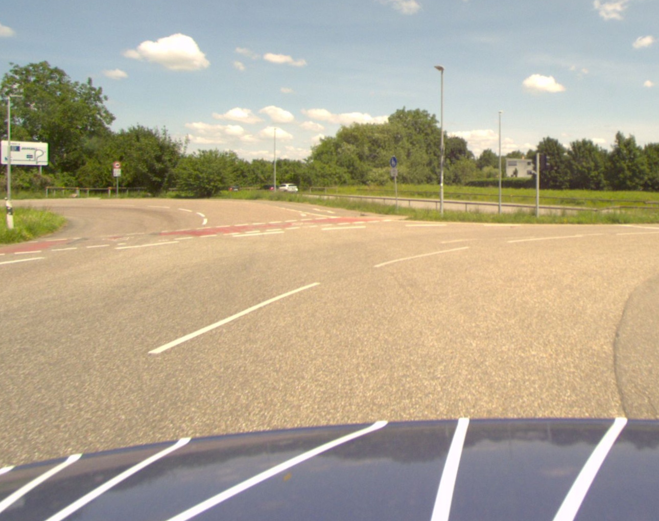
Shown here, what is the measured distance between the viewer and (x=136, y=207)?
35574 mm

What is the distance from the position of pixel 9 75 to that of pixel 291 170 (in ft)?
110

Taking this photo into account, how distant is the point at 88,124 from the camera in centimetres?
6656

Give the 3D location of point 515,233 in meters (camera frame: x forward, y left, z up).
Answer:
(14.21, -5.98, 0.77)

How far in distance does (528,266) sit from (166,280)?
6608mm

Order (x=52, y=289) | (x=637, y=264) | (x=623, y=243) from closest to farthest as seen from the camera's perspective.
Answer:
(x=637, y=264), (x=52, y=289), (x=623, y=243)

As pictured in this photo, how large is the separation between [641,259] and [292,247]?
8.58 m

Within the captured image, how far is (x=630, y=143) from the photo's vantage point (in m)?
60.8

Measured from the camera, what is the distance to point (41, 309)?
27.0 feet

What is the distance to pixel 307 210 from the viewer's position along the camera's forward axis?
89.1 ft

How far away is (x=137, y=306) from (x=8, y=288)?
3.63m

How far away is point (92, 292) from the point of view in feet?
30.1

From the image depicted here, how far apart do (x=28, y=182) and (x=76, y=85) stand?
13496 millimetres

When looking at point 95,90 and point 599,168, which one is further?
point 599,168

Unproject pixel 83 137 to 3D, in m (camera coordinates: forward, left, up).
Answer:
(65.19, 28.15, 15.41)

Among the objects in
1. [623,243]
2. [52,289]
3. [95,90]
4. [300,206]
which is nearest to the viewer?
[52,289]

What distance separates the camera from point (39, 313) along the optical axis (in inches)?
314

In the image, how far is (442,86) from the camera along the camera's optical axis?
18330 mm

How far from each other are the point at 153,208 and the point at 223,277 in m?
26.3

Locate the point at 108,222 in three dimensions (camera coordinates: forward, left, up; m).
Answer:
(25.33, 9.61, 2.00)

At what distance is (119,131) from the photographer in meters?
65.8

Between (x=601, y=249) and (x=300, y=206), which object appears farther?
(x=300, y=206)
